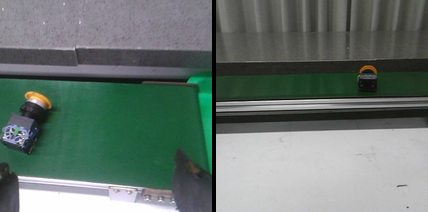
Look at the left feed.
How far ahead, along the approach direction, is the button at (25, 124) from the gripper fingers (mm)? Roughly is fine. about 174 millimeters
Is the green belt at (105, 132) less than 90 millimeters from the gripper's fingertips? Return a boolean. false
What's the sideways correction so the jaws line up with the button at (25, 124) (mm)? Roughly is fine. left 80 millimeters
